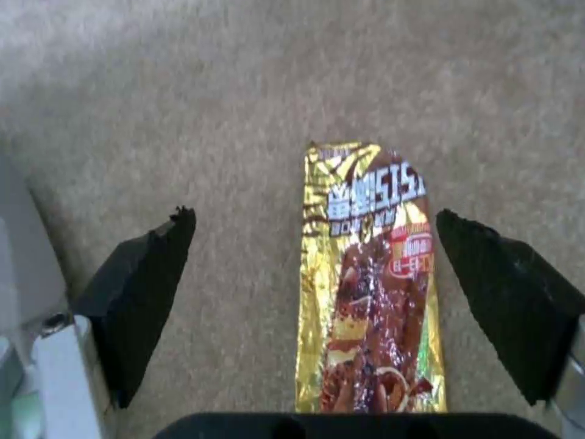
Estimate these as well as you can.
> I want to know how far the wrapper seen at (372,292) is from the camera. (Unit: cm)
approximately 15.7 cm
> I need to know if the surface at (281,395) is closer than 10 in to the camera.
yes
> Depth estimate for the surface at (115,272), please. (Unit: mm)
approximately 83 mm
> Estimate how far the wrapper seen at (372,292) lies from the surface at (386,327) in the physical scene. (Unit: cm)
approximately 1.5 cm
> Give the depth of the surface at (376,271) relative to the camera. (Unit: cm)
approximately 15.9 cm
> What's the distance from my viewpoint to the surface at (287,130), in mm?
approximately 214 mm
